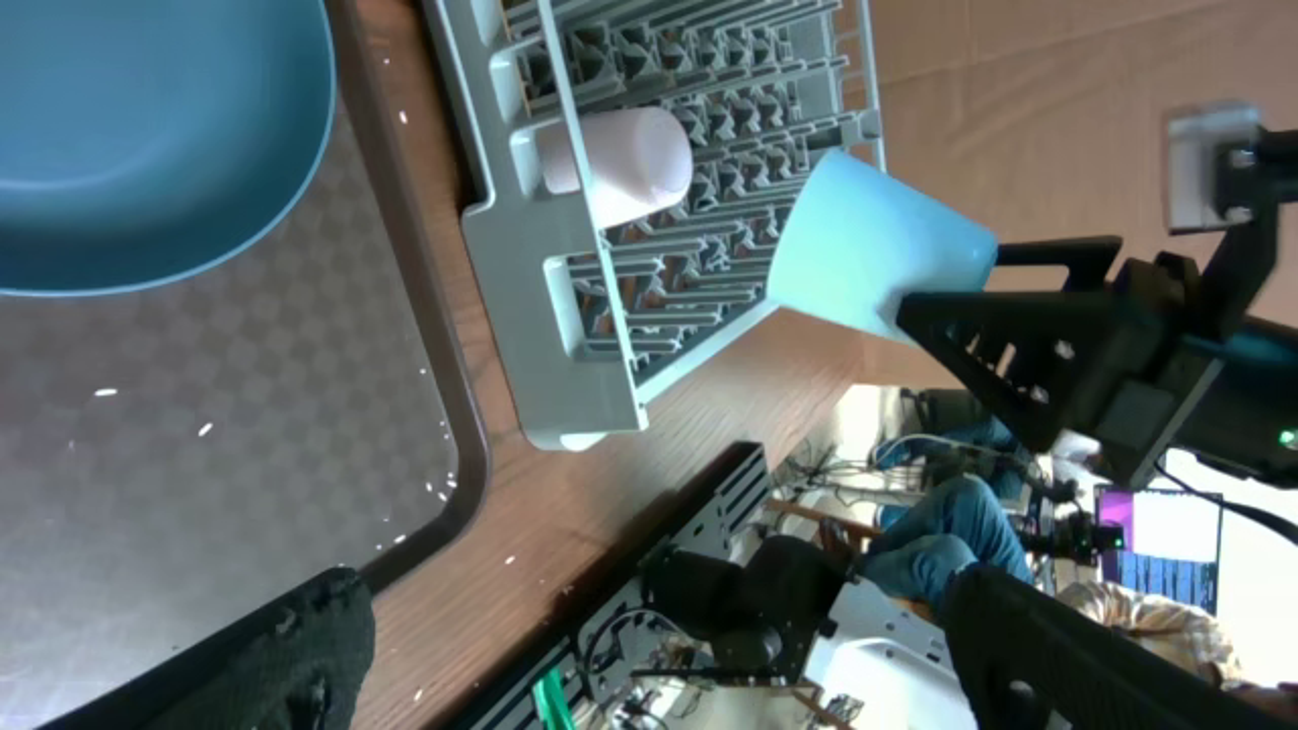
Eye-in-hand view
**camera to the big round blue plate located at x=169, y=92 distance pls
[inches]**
~10.9 in.

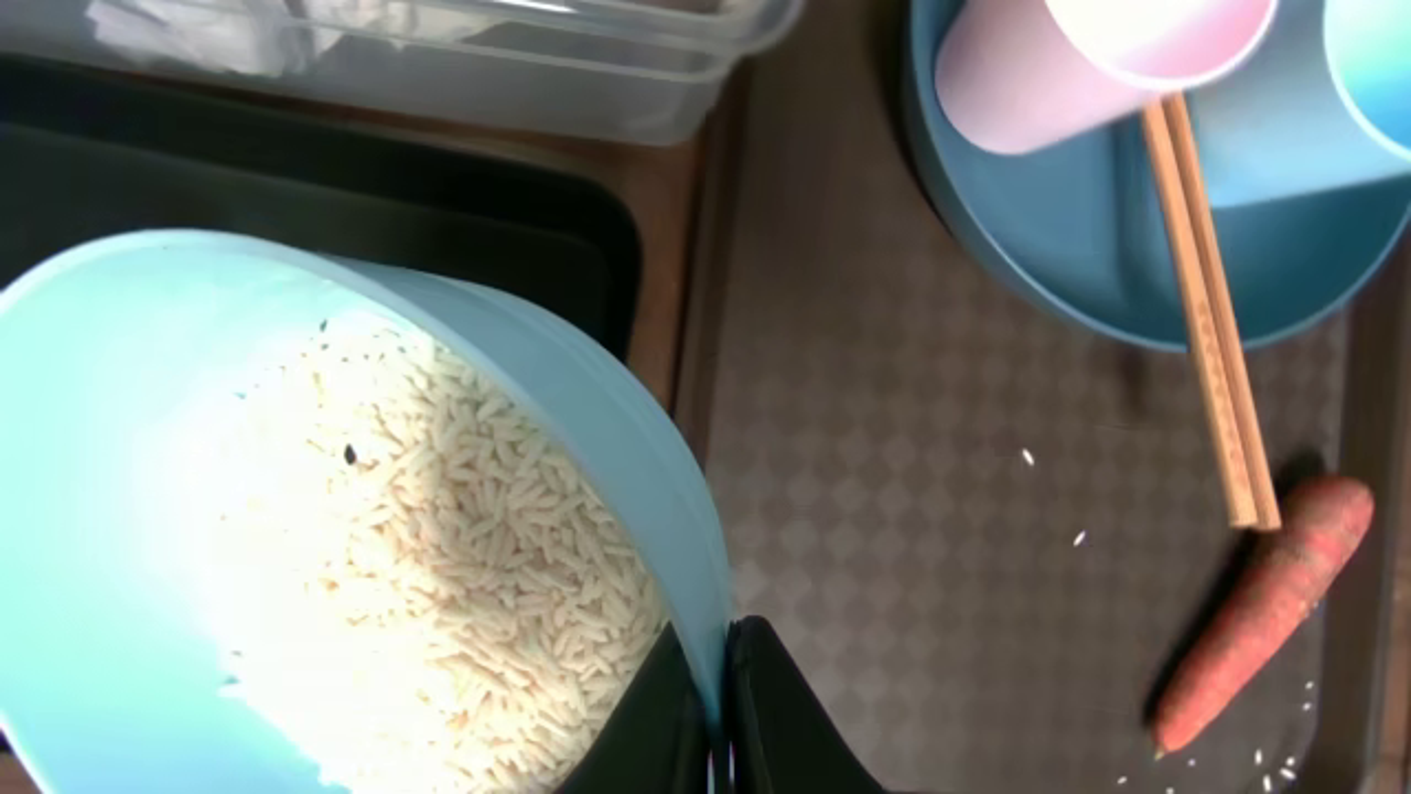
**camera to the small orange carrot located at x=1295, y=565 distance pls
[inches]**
~10.7 in.

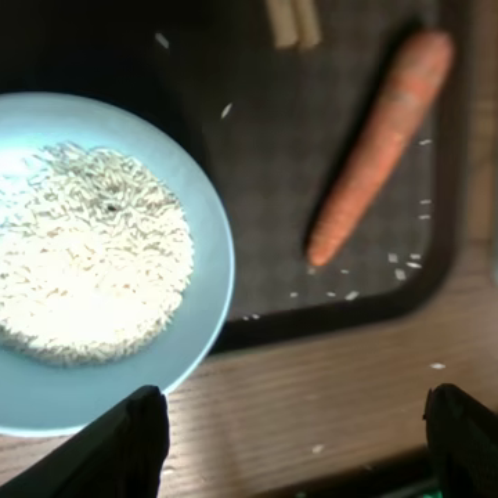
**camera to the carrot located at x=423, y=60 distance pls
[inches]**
~8.3 in.

